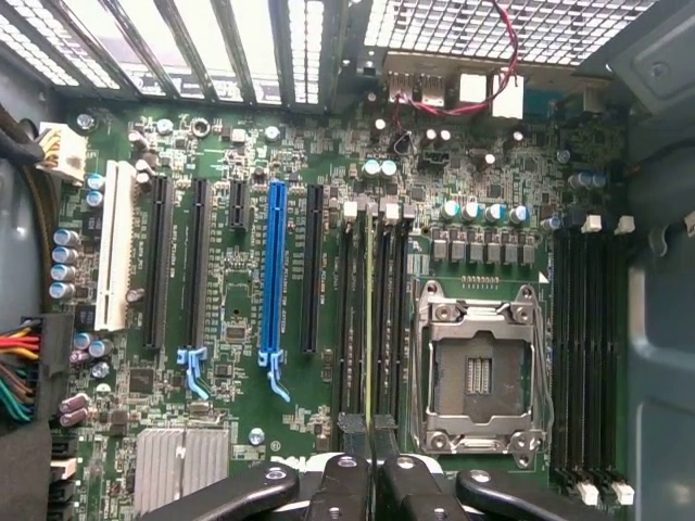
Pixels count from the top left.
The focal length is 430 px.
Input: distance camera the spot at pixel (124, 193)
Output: The depth is 22.2 cm.
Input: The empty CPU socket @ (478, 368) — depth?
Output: Approximately 24.1 cm.
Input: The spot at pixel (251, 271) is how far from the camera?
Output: 23.5 cm.
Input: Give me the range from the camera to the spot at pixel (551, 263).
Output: 25.1 cm.
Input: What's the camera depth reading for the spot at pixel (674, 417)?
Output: It's 22.0 cm away.
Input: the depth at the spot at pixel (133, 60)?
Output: The depth is 19.7 cm.
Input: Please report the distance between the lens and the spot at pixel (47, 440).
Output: It's about 19.6 cm away.
